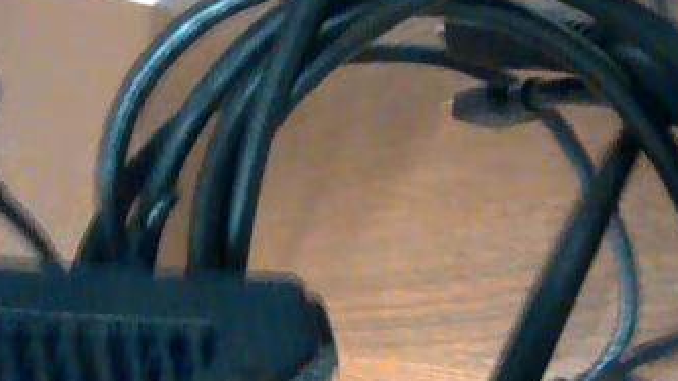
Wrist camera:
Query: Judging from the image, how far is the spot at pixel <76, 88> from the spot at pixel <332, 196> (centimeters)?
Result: They're about 50.9 cm apart.
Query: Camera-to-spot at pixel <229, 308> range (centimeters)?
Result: The depth is 11.3 cm.
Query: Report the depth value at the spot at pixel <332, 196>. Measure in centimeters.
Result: It's about 45.0 cm away.
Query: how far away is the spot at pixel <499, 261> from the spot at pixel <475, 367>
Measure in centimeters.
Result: Looks like 5.3 cm.
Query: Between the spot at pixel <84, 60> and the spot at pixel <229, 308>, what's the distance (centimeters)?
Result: About 80.6 cm, straight-line.
